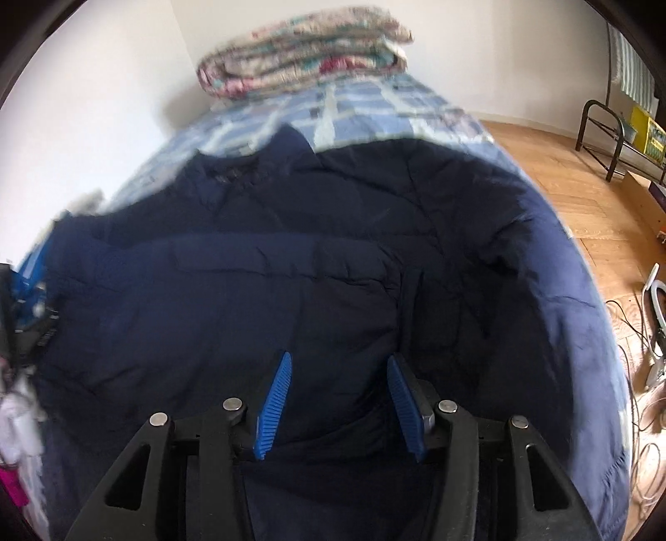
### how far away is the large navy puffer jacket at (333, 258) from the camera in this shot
~18.0 cm

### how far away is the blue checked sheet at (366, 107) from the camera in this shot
~41.9 cm

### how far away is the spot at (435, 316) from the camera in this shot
~14.6 cm

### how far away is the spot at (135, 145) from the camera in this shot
~64.0 cm

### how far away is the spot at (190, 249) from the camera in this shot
~22.8 cm

